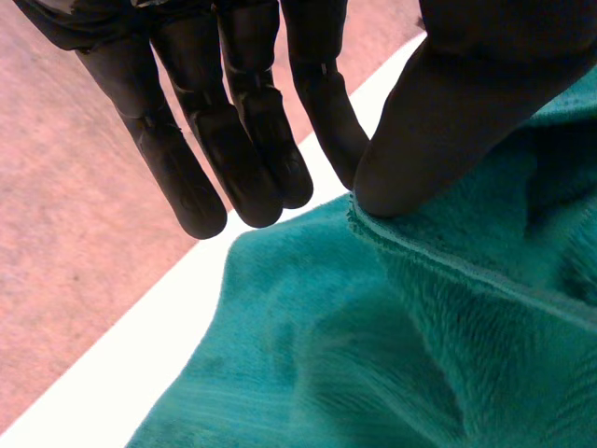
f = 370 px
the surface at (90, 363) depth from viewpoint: 54.6 cm
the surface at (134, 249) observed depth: 63.5 cm
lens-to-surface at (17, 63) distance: 53.9 cm
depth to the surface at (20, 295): 56.4 cm
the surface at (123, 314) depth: 63.4 cm
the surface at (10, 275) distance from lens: 55.6 cm
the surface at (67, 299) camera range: 59.4 cm
